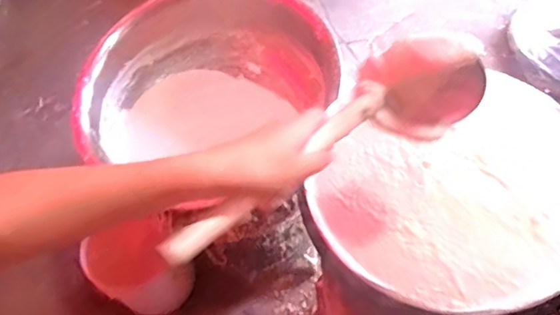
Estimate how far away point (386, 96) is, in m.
0.40
